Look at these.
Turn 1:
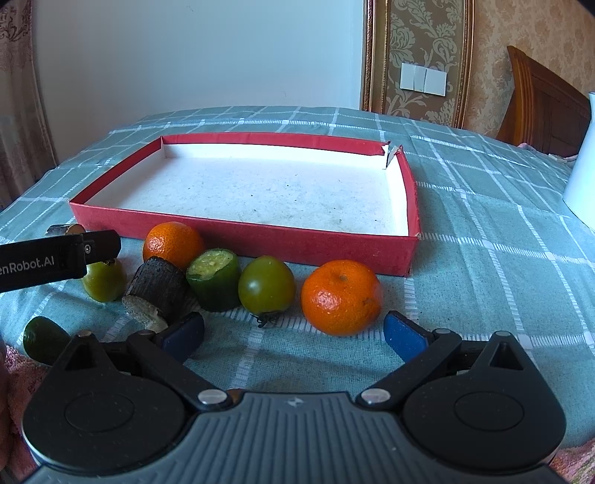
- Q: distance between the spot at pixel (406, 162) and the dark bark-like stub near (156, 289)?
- 25.3 centimetres.
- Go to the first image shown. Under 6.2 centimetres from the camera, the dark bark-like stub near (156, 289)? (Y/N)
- N.
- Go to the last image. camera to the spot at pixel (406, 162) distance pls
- 26.2 centimetres.
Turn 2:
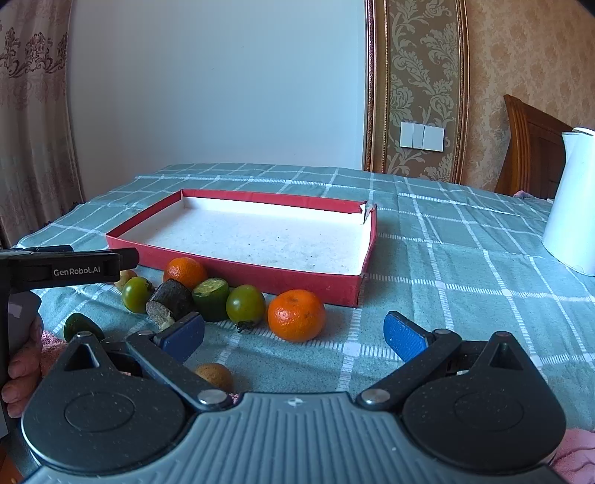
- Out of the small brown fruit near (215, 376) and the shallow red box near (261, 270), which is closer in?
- The small brown fruit.
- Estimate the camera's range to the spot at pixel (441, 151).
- 86.4 centimetres.
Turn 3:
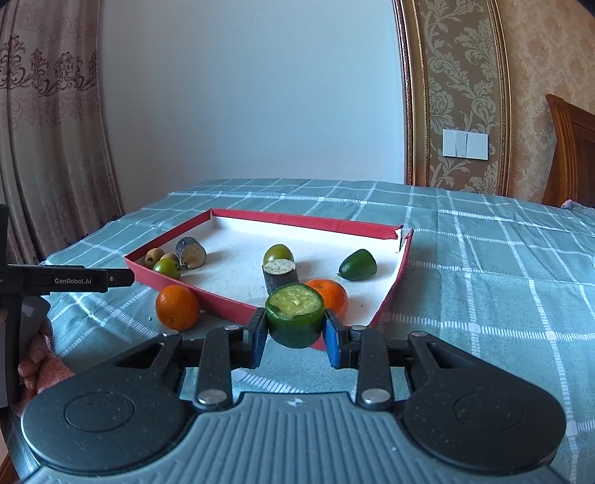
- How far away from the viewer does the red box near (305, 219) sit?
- 38.7 centimetres.
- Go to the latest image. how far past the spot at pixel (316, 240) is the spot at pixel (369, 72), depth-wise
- 35.5 centimetres.
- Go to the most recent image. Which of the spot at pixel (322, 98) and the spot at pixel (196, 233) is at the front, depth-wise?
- The spot at pixel (196, 233).
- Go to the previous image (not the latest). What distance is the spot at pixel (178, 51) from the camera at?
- 76.9 centimetres.
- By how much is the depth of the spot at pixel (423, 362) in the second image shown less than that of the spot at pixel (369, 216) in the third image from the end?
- 17.3 centimetres.
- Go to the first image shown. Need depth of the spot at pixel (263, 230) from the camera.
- 17.5 centimetres.
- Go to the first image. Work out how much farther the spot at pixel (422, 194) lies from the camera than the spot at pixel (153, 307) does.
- 14.5 centimetres.
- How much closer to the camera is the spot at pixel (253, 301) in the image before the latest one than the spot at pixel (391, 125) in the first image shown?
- 29.5 centimetres.
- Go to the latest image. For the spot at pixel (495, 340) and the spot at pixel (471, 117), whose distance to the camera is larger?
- The spot at pixel (471, 117).
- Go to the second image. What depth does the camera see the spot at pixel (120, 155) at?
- 94.0 centimetres.
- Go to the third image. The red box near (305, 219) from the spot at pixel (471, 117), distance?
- 73.9 centimetres.
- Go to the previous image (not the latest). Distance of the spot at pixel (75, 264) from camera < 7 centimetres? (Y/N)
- N.
